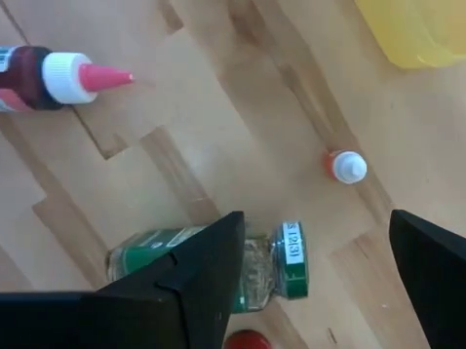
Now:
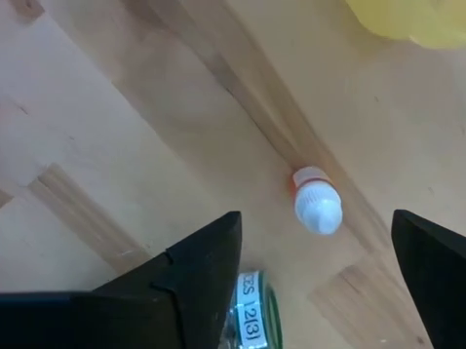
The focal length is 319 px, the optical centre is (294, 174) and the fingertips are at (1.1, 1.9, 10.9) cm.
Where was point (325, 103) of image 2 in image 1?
[357, 106]
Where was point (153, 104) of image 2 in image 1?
[239, 93]
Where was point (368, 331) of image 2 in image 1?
[372, 296]
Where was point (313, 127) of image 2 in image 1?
[347, 122]
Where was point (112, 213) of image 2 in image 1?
[194, 167]
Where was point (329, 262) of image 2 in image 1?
[347, 229]
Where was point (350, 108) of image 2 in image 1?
[374, 112]
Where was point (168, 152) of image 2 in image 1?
[242, 126]
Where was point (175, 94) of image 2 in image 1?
[256, 88]
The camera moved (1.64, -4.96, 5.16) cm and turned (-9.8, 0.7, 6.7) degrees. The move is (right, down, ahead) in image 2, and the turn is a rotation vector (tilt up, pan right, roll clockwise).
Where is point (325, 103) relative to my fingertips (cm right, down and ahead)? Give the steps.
Match in image 1: (357, 106)
Lens distortion: small
Without the rotation = (357, 106) rotated by (9.8, -0.7, -6.7) degrees = (344, 39)
Parallax in y = 39 - 103 = -64 px
Pixels from centre = 39 - 174 = -135 px
Depth = (focal length * move down - pixels from centre * move ahead) / parallax = (319 * (-4.96) - (-135) * 5.16) / (-64) = (-1582.24 - (-696.6)) / (-64) = -885.64 / (-64) = 13.8 cm
Right of the camera = (x - centre x) * depth / focal length = (325 - 294) * 13.8 / 319 = 1.3 cm
Down from the camera = (y - centre y) * depth / focal length = (103 - 174) * 13.8 / 319 = -3.1 cm
Offset = (right, down, depth) - fingertips = (1.3, -3.1, 13.8) - (1.1, 1.9, 10.9) = (0.2, -5.0, 2.9) cm
Between the fingers? no
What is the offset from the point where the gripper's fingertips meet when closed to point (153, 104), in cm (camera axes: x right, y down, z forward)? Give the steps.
Match in image 1: (239, 93)
Lens distortion: small
Without the rotation = (239, 93) rotated by (9.8, -0.7, -6.7) degrees = (219, 39)
Parallax in x = 219 - 153 = 66 px
Pixels from centre = 219 - 294 = -75 px
Depth = (focal length * move right - pixels from centre * move ahead) / parallax = (319 * 1.64 - (-75) * 5.16) / 66 = (523.16 - (-387)) / 66 = 910.16 / 66 = 13.8 cm
Right of the camera = (x - centre x) * depth / focal length = (153 - 294) * 13.8 / 319 = -6.1 cm
Down from the camera = (y - centre y) * depth / focal length = (104 - 174) * 13.8 / 319 = -3.0 cm
Offset = (right, down, depth) - fingertips = (-6.1, -3.0, 13.8) - (1.1, 1.9, 10.9) = (-7.2, -4.9, 2.9) cm
Between the fingers? no
